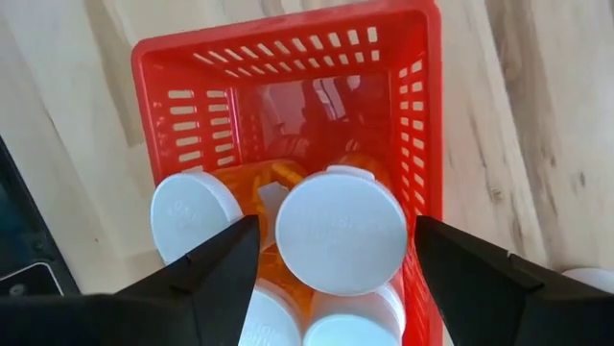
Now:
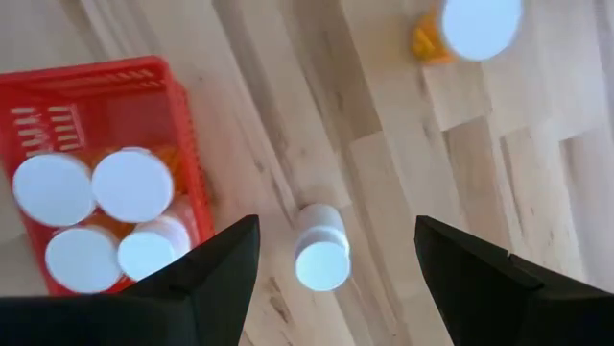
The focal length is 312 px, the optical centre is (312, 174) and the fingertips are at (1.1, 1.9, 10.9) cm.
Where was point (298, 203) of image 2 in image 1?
[556, 262]
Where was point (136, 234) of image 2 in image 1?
[337, 316]
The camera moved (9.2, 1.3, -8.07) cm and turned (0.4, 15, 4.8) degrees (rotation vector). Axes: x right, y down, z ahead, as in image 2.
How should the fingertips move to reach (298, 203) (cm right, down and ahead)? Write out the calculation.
Match in image 1: (556, 262)
Lens distortion: small
With the camera's turn undone = (556, 262) rotated by (-0.4, -15, -4.8) degrees = (450, 237)
Parallax in x = 450 - 298 = 152 px
Pixels from centre = 450 - 312 = 138 px
Depth = (focal length * move right - pixels from centre * move ahead) / parallax = (312 * 9.2 - 138 * (-8.07)) / 152 = (2870.4 - (-1113.66)) / 152 = 3984.06 / 152 = 26.2 cm
Right of the camera = (x - centre x) * depth / focal length = (298 - 312) * 26.2 / 312 = -1.2 cm
Down from the camera = (y - centre y) * depth / focal length = (203 - 174) * 26.2 / 312 = 2.4 cm
Offset = (right, down, depth) - fingertips = (-1.2, 2.4, 26.2) - (1.1, 1.9, 10.9) = (-2.3, 0.5, 15.3) cm
Between the fingers? no
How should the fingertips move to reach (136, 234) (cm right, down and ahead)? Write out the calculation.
Match in image 1: (337, 316)
Lens distortion: small
With the camera's turn undone = (337, 316) rotated by (-0.4, -15, -4.8) degrees = (267, 321)
Parallax in x = 267 - 136 = 131 px
Pixels from centre = 267 - 312 = -45 px
Depth = (focal length * move right - pixels from centre * move ahead) / parallax = (312 * 9.2 - (-45) * (-8.07)) / 131 = (2870.4 - 363.15) / 131 = 2507.25 / 131 = 19.1 cm
Right of the camera = (x - centre x) * depth / focal length = (136 - 312) * 19.1 / 312 = -10.8 cm
Down from the camera = (y - centre y) * depth / focal length = (234 - 174) * 19.1 / 312 = 3.7 cm
Offset = (right, down, depth) - fingertips = (-10.8, 3.7, 19.1) - (1.1, 1.9, 10.9) = (-11.9, 1.8, 8.2) cm
Between the fingers? no
